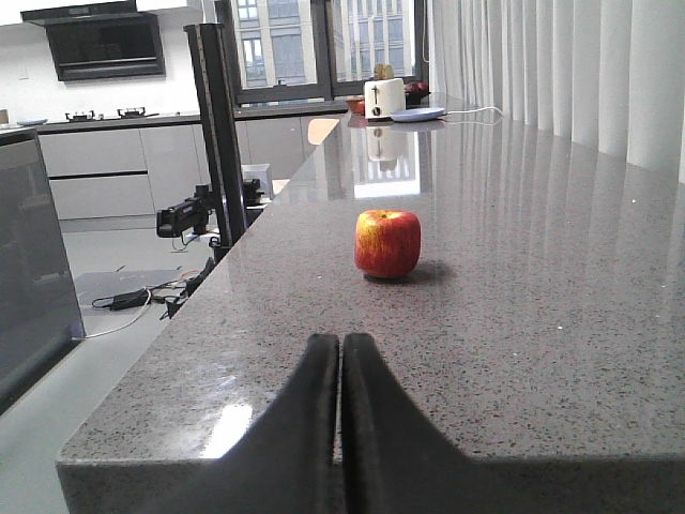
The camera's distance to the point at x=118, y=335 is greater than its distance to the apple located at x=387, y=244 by 6.3 feet.
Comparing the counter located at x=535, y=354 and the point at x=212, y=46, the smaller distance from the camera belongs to the counter located at x=535, y=354.
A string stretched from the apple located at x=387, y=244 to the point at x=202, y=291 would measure 0.6 feet.
